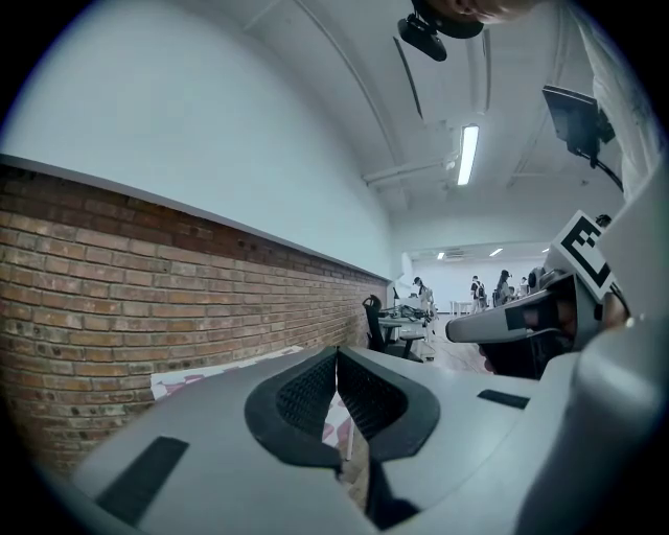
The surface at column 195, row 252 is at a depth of 22.0in.
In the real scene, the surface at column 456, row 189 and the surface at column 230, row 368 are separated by 176.9in, point to point.
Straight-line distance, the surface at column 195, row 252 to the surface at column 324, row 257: 34.4in.
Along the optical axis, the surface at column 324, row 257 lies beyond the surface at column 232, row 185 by 26.7in.
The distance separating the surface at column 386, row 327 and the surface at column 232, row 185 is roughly 81.0in.
